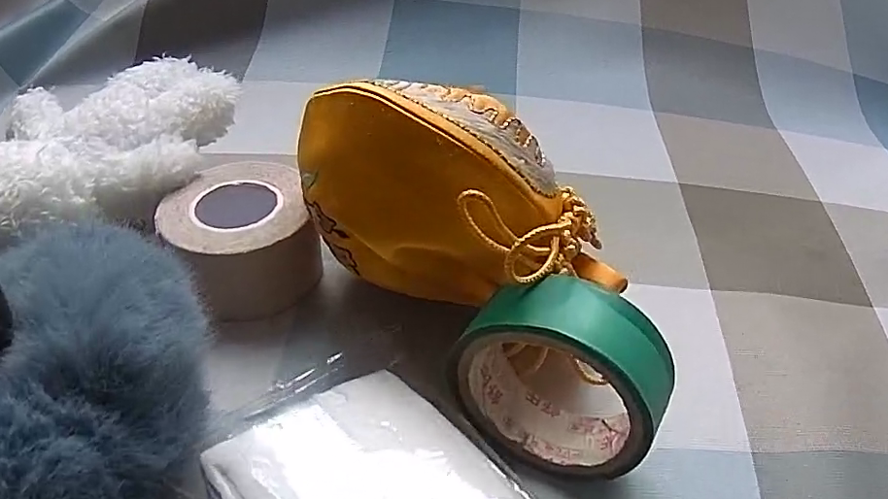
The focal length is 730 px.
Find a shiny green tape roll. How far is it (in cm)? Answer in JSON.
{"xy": [571, 393], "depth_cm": 17.6}
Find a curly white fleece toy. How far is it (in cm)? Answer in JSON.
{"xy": [108, 157], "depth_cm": 19.6}
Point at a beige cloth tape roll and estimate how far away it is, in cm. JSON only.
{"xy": [237, 222], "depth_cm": 19.5}
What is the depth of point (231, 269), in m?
0.187
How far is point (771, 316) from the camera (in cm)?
20.9
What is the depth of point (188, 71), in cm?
23.5
